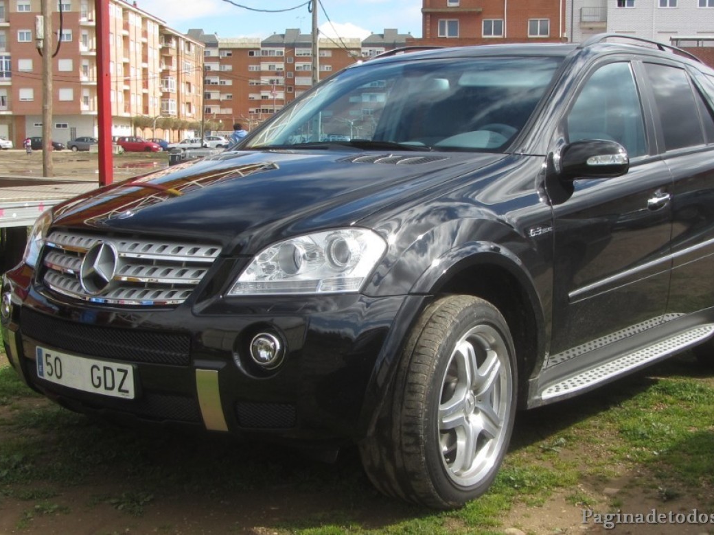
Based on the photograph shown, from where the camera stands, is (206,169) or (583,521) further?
(206,169)

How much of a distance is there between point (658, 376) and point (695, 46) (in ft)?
205

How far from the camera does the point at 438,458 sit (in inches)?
119

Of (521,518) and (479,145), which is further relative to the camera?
(479,145)

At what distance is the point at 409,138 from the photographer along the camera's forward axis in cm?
409

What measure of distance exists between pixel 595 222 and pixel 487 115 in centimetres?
66

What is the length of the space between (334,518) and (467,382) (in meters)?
0.65

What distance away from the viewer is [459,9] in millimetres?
67798

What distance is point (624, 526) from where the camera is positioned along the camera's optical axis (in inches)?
123

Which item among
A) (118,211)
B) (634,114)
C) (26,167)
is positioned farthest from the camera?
(26,167)

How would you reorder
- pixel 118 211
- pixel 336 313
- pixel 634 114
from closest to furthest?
pixel 336 313
pixel 118 211
pixel 634 114

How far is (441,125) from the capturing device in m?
4.08

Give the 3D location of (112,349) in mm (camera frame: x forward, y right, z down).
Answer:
(3060, -801, 269)

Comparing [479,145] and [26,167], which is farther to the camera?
[26,167]

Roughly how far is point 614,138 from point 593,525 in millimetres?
1926

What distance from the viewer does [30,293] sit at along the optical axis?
11.2 ft

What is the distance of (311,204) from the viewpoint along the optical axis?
3149 mm

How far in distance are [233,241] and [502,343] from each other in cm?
106

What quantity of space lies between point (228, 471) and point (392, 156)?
142cm

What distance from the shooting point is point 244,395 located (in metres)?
2.86

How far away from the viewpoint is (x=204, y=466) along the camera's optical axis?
3738mm

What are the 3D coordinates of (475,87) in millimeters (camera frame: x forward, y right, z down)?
(4169, 535, -814)

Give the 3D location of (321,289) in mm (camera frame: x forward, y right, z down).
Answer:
(2870, -109, 69)
